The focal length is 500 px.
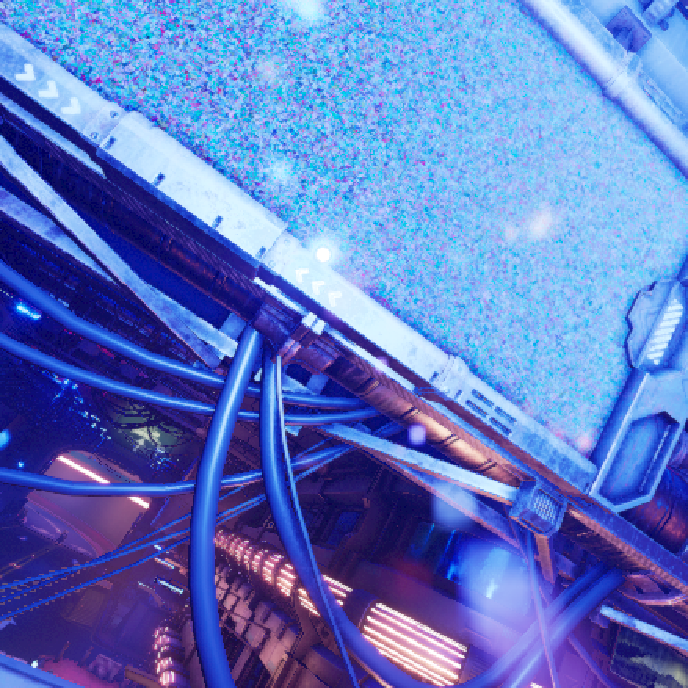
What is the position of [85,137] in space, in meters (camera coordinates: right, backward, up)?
(-1.28, -2.82, 1.02)

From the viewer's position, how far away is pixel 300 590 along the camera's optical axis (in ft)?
34.4

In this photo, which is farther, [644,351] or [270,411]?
[270,411]

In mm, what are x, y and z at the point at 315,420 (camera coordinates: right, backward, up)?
(-270, -5139, -811)

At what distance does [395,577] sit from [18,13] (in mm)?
9527

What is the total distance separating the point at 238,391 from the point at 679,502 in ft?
15.6

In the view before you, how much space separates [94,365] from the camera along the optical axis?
33.8 metres

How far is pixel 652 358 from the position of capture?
12.2 feet

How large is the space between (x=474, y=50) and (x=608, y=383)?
8.53 ft

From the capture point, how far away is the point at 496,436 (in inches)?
130

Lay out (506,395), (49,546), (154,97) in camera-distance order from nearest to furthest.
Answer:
(154,97) → (506,395) → (49,546)

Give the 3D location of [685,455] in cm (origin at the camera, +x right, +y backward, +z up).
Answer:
(452, -607, -148)

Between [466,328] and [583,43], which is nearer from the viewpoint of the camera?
[466,328]

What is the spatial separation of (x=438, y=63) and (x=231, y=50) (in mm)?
1370

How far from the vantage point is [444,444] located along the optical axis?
4824 millimetres

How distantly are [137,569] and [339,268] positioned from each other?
2606 inches

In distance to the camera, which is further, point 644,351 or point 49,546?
point 49,546

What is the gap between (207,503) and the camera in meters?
4.10

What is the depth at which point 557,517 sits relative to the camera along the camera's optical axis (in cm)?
406

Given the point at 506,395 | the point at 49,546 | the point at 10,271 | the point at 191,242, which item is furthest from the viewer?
the point at 49,546

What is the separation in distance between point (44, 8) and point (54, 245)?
8.63 feet

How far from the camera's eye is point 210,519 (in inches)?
160

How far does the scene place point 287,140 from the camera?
326 cm
